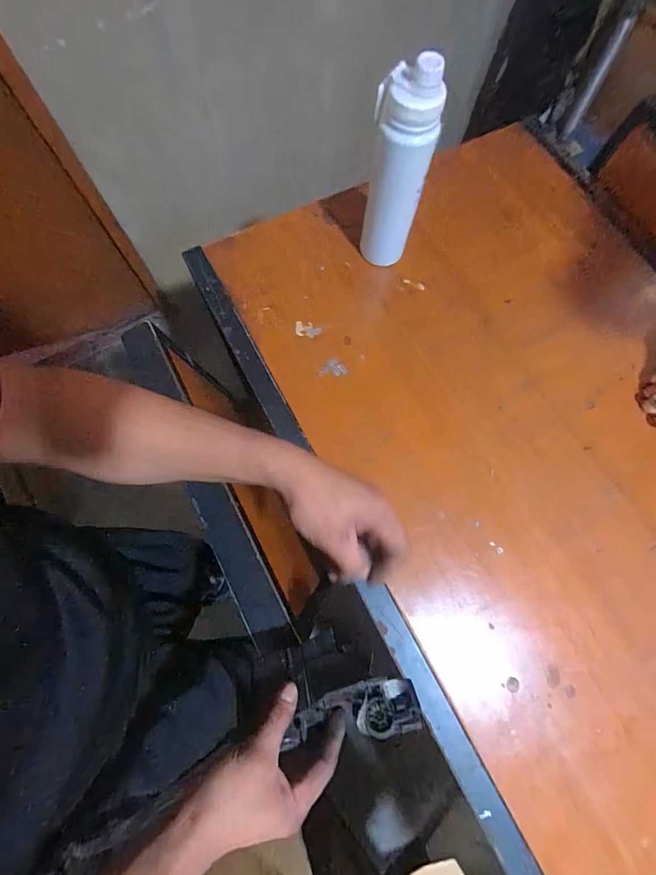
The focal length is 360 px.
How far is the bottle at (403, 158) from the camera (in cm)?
53.9
